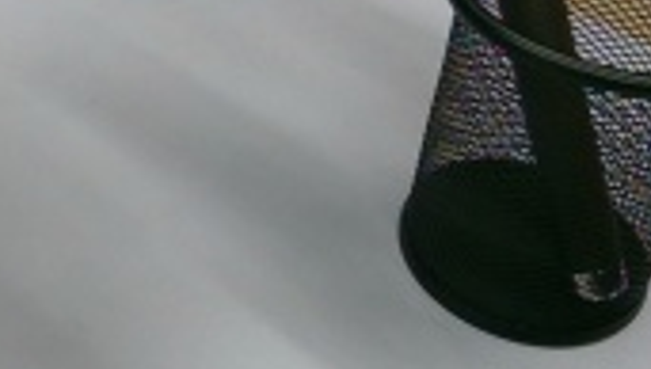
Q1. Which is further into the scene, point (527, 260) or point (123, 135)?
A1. Point (123, 135).

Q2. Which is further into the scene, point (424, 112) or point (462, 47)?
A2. Point (424, 112).

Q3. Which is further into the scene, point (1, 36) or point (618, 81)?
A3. Point (1, 36).

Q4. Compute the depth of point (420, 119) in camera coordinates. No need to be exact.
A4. Roughly 34 cm.

